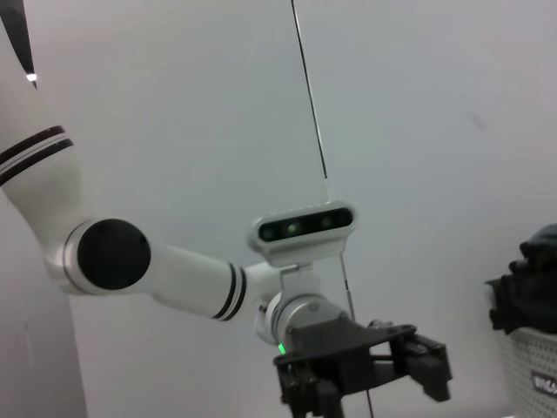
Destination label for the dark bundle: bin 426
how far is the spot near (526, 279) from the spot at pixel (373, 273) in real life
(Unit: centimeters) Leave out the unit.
23.3
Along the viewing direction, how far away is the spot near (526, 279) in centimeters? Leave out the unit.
56.0
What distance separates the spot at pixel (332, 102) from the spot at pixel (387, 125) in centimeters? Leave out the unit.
8.8
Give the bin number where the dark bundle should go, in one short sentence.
The dark bundle should go in bin 426.
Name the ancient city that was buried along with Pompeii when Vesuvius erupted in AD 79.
Herculaneum
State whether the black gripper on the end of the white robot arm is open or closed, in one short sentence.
The gripper is open, with its fingers spread apart.
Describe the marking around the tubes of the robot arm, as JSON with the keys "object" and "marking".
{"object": "robot arm", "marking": "pairs of black bands"}
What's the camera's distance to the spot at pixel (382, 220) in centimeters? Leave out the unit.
75.8
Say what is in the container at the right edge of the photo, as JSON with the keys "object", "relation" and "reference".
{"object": "crumpled dark material", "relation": "in", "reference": "pale grey basket"}
